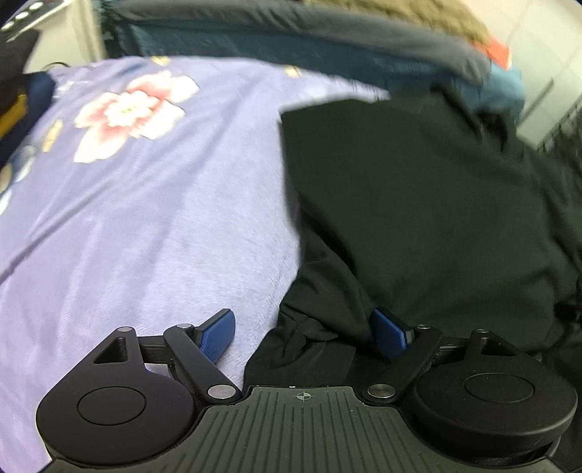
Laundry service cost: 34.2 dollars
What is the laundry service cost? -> The laundry service costs 34.2 dollars.
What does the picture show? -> A two-fingered black gripper with blue tips is over a dark piece of fabric lying on a light purple sheet with a flower pattern.
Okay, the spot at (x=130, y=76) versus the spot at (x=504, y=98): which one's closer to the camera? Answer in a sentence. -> The spot at (x=130, y=76) and the spot at (x=504, y=98) differ in depth, and the closer of them is the spot at (x=130, y=76).
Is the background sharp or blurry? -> Somewhat blurry.
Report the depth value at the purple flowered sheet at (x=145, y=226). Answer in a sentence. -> The camera's distance to the purple flowered sheet at (x=145, y=226) comes out to 18 centimeters.
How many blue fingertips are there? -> Two.
